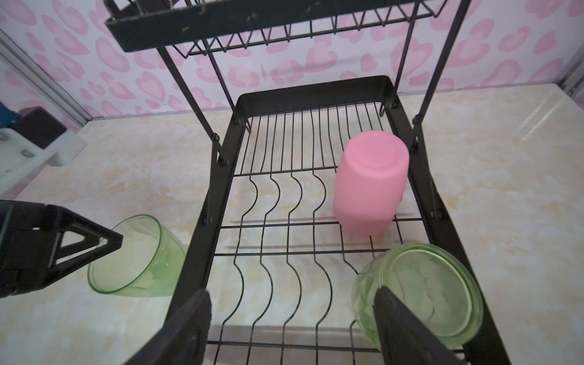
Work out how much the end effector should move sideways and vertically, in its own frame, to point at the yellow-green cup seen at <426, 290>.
right: 97 millimeters, then down: 40 millimeters
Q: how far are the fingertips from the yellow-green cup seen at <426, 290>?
111 millimeters
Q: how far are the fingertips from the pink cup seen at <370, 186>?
132 millimeters
